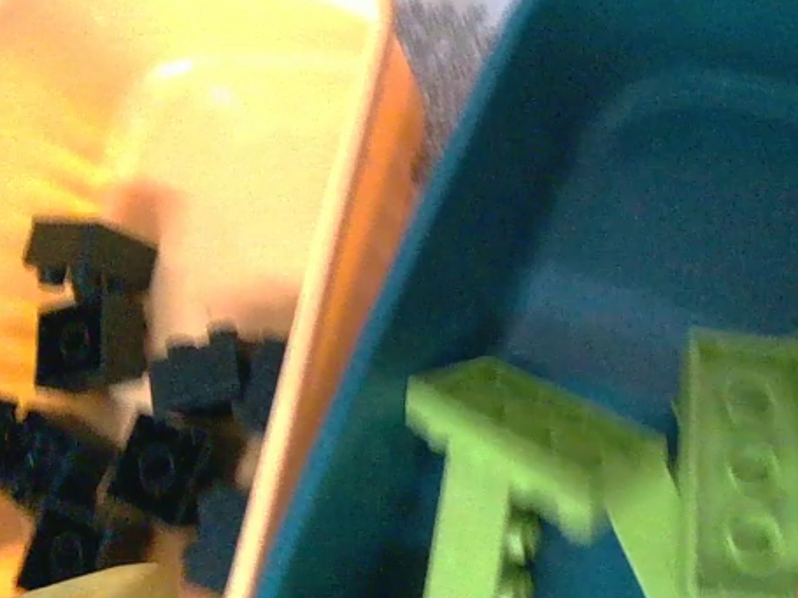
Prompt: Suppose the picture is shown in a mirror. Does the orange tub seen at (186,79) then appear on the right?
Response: yes

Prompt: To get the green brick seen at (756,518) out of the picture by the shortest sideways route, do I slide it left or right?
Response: right

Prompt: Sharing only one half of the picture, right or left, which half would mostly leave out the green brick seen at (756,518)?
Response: left

